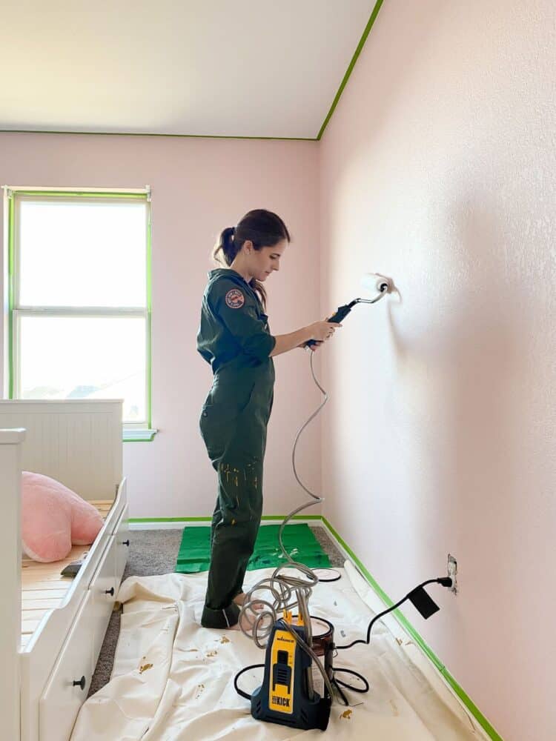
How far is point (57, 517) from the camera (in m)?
1.88
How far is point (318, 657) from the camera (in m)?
1.48
